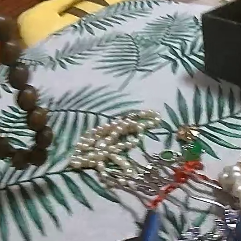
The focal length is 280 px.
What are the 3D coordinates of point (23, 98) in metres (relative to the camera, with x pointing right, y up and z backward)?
(-0.052, 0.012, -0.143)

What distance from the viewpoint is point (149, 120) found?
20.9 centimetres

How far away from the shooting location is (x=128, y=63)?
0.282 m

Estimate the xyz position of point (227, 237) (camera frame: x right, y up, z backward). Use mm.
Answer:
(48, -54, -113)

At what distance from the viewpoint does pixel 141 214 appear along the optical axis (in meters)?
0.151

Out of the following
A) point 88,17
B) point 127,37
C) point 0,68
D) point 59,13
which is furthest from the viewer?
point 59,13

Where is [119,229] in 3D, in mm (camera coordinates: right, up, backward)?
(-3, -60, -148)

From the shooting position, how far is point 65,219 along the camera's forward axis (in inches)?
6.41

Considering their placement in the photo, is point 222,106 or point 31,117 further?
point 222,106

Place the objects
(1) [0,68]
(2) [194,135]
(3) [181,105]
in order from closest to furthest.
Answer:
1. (2) [194,135]
2. (3) [181,105]
3. (1) [0,68]

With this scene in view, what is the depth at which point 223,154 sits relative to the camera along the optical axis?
0.168m

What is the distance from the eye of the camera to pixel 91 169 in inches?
7.38

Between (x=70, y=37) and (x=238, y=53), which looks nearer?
(x=238, y=53)

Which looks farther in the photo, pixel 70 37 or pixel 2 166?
pixel 70 37

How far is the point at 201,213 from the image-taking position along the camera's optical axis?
0.464 feet

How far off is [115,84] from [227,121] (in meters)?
0.113

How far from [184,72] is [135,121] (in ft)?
0.249

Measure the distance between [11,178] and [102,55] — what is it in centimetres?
17.1

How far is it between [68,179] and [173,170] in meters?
0.072

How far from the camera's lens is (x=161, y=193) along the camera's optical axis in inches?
6.18

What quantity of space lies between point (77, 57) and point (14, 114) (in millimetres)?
104

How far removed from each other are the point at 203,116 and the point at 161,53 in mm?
113

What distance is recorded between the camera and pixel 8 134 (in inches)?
9.66
